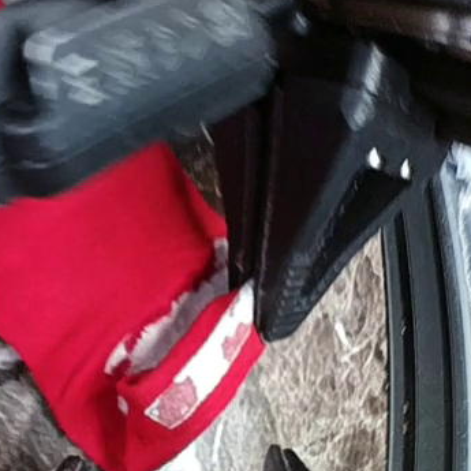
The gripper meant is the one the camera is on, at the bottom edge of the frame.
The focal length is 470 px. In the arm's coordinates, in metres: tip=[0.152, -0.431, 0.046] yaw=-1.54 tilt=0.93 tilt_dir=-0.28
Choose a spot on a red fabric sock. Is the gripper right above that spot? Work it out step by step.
Red fabric sock: at (97, 279)
Where the gripper would land: (145, 464)
Error right in the picture ≈ -0.013 m
Error up in the picture ≈ 0.050 m
Picture right, in the arm's axes = (cos(yaw), sin(yaw)) = (cos(-1.54), sin(-1.54)) = (0.031, -1.000)
Picture up, in the arm's axes = (-sin(yaw), cos(yaw)) = (1.000, 0.031)
Move = error right * picture right + error up * picture up = -0.013 * (0.031, -1.000) + 0.050 * (1.000, 0.031) = (0.050, 0.015) m
New position = tip + move = (0.152, -0.431) + (0.050, 0.015) = (0.202, -0.416) m
Length of the move = sqrt(0.050^2 + 0.015^2) = 0.052 m
Lined up (within 0.02 m)? 0.052 >= 0.02, so no
